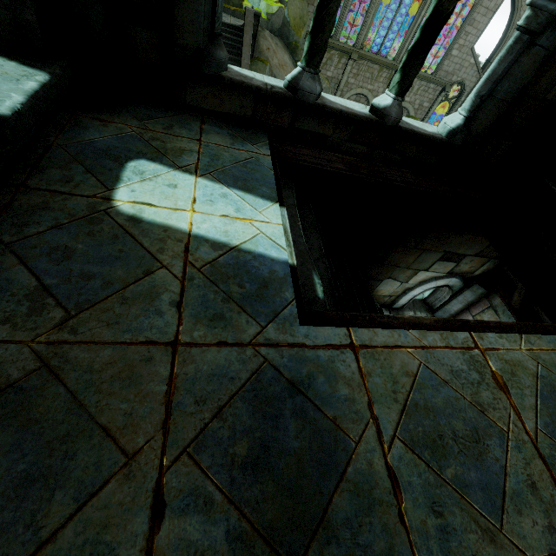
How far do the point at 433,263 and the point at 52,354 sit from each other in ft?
17.9

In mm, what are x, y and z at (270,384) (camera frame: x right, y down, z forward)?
(-35, 498, 1302)

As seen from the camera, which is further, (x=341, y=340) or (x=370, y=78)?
(x=370, y=78)

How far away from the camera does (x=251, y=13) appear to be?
16.2 m

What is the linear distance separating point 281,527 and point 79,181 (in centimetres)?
210

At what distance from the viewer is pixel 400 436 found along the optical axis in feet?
4.33

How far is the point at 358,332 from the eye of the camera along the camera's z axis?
1630mm

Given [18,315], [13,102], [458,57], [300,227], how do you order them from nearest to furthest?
[18,315]
[13,102]
[300,227]
[458,57]

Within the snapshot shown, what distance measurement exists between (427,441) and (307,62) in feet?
10.0

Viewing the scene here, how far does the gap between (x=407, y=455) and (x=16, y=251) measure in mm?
2096

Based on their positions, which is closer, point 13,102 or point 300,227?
point 13,102

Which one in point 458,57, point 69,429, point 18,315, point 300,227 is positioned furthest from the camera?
point 458,57

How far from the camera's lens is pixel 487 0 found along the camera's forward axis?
76.3 ft

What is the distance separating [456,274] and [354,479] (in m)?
5.37

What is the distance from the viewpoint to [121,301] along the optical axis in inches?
52.9

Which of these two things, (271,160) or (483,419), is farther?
(271,160)

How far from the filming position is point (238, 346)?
4.50 feet

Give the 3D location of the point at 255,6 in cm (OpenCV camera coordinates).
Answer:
(-153, -1871, 1916)

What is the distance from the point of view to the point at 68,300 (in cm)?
128

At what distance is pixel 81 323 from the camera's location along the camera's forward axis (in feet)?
4.04

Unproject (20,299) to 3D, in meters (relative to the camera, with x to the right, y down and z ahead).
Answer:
(-1.13, 0.09, 1.22)

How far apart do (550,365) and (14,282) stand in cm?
319

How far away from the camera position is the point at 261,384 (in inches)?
50.8
